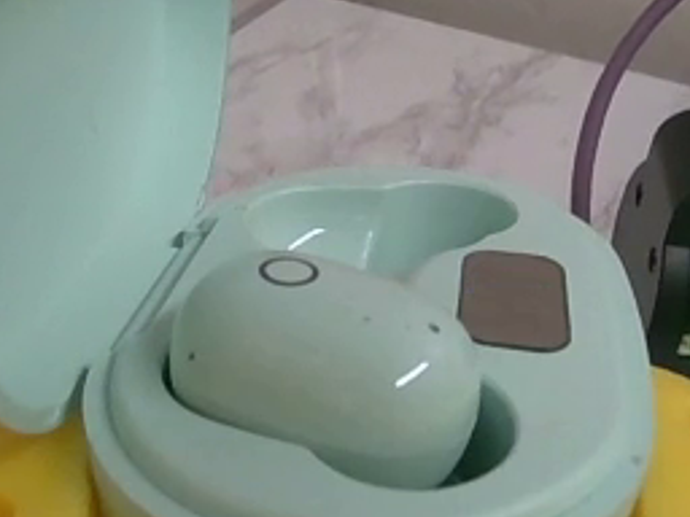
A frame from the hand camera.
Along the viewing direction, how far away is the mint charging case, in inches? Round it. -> about 3 inches
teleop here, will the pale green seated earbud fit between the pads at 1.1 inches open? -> yes
